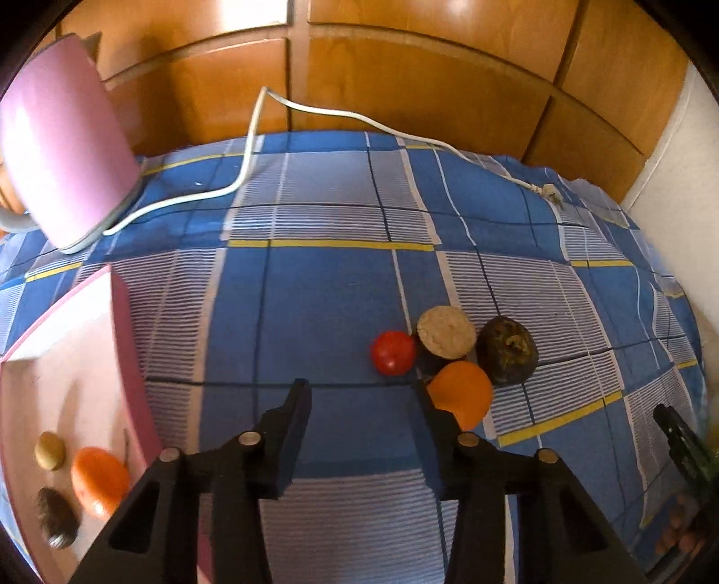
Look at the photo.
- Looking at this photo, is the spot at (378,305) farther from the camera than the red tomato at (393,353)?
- Yes
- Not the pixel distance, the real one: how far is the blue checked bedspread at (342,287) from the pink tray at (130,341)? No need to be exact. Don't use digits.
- Fifteen centimetres
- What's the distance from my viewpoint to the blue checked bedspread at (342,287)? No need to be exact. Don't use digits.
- Nineteen centimetres
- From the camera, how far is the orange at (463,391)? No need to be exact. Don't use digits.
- Twelve centimetres
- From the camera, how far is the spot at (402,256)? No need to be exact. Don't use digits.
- Twenty-one centimetres
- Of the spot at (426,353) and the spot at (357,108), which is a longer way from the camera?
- The spot at (357,108)
